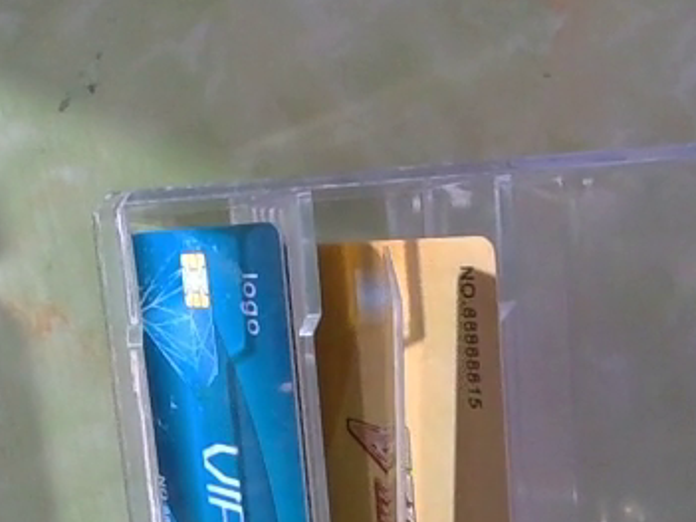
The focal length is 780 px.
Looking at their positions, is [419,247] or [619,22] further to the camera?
[619,22]

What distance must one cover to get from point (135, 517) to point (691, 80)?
0.558ft

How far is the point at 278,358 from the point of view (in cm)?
14.1

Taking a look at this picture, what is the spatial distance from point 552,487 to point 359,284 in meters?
0.082

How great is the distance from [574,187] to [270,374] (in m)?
0.088

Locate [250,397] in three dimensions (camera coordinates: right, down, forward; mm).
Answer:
(-18, 26, 148)

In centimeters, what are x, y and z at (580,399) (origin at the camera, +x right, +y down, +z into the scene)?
(5.7, 3.4, 18.6)

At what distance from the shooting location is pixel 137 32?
181mm

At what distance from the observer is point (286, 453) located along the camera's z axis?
14.3 centimetres

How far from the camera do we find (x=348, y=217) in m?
0.184

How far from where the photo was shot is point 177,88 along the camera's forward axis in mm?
182

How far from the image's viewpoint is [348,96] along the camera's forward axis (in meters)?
0.182

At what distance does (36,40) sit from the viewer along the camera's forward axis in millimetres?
181

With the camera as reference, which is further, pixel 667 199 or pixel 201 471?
pixel 667 199

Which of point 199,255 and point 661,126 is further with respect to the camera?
point 661,126

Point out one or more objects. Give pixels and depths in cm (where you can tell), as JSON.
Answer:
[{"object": "clear tray", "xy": [613, 429]}, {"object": "yellow-orange card", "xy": [445, 409], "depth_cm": 13.5}, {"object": "blue card", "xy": [217, 449], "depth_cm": 15.7}]

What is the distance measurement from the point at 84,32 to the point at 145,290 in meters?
0.061

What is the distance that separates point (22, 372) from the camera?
7.29 inches
